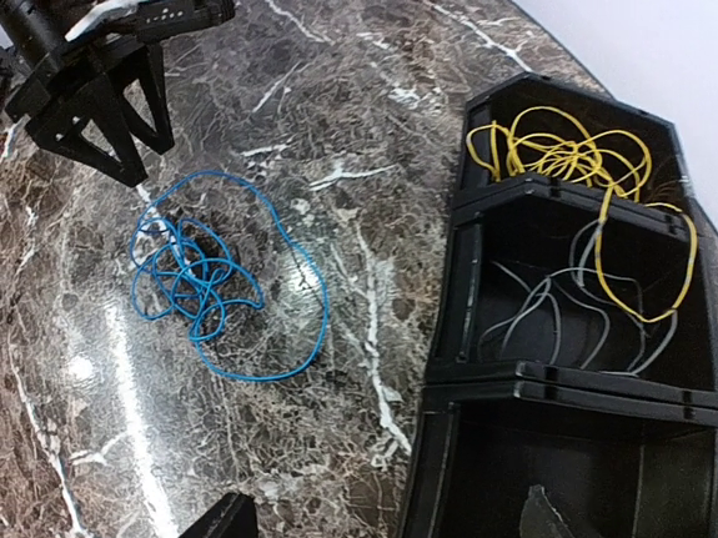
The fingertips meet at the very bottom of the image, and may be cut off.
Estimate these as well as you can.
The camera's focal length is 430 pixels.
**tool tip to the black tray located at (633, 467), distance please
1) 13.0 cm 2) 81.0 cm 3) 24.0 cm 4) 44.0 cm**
3

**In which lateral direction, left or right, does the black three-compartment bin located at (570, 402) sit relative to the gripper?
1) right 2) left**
1

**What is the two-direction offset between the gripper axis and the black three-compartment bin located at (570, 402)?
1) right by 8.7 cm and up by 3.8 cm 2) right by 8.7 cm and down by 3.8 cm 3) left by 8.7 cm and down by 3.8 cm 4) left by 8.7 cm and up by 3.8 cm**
2

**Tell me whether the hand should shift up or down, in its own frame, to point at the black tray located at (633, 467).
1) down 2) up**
1

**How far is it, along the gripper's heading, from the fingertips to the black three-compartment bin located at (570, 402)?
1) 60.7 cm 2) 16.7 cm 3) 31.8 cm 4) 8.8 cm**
4

